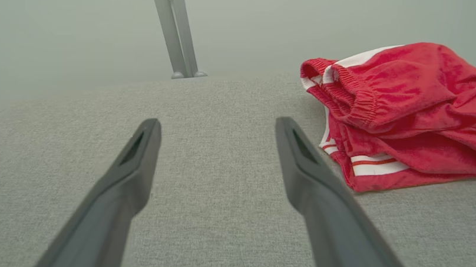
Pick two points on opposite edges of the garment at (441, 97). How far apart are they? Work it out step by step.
Real size ~ 13.2 cm
Edge pixels: (436, 44), (449, 181)
Size in the image = sqrt((449 - 436)**2 + (181 - 44)**2) = 138 px
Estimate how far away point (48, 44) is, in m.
0.847
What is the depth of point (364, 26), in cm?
70.1
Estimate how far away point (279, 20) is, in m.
0.719
